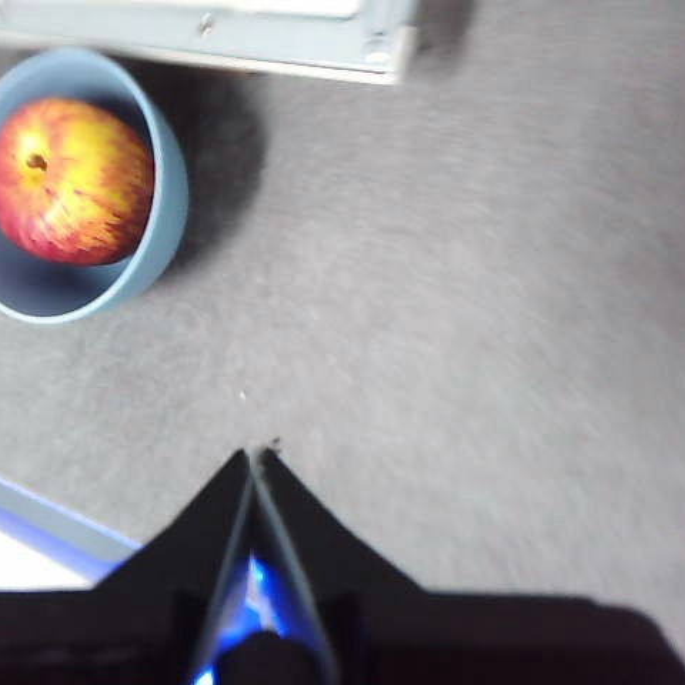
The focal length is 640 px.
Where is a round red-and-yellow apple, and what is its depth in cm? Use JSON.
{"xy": [69, 170], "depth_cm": 26.9}
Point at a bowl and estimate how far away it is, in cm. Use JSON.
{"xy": [37, 291], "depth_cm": 31.3}
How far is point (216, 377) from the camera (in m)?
0.31
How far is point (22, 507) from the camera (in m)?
0.37
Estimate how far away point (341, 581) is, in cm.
8.1
